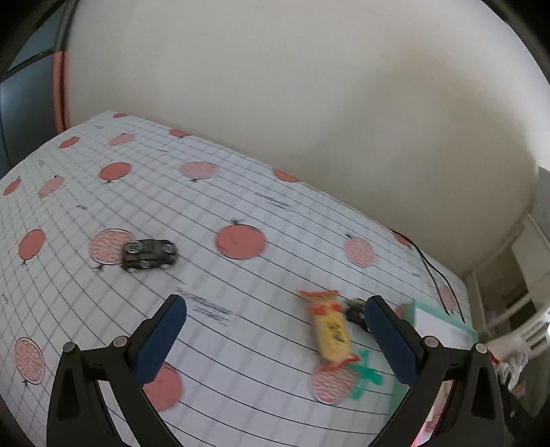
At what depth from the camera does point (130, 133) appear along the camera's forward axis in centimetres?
40.2

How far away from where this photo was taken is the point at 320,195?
0.421m

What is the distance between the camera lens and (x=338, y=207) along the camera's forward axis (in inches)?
16.18

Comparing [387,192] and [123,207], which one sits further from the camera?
[387,192]

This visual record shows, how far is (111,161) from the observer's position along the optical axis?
32.2 cm

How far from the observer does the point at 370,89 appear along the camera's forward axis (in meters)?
0.324

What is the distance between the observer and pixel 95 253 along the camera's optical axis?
0.206 metres

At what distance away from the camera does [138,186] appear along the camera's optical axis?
300mm

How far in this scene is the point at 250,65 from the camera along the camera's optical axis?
368 mm

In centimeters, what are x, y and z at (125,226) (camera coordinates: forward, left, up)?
(24.8, 21.0, 1.5)

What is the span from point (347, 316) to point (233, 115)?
502 mm

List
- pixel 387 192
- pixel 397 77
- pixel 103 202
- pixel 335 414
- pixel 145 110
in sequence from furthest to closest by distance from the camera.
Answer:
pixel 145 110 > pixel 387 192 > pixel 397 77 > pixel 103 202 > pixel 335 414

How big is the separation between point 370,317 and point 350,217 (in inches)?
13.03

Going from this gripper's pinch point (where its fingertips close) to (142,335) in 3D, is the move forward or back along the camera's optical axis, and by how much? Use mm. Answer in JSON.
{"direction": "back", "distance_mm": 64}

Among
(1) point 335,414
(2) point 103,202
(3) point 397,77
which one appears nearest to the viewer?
(1) point 335,414

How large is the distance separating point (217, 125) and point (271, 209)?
0.325 m

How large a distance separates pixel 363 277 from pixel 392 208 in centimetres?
26.3

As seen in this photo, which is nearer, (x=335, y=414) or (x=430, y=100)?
(x=335, y=414)

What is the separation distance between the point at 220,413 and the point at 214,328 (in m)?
0.094

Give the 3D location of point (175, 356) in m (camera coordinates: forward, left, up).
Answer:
(0.172, 0.099, -0.120)

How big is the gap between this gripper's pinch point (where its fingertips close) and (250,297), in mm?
120

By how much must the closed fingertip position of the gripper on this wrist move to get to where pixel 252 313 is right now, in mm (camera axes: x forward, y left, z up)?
(99, 25, -52)

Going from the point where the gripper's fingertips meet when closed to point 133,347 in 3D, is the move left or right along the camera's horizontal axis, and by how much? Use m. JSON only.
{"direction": "left", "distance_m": 0.053}

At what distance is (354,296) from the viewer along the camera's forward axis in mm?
282

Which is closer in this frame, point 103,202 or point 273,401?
point 273,401

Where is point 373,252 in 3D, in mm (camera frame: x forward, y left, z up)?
(357, -181, -29)

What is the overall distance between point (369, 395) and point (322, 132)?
1.615 feet
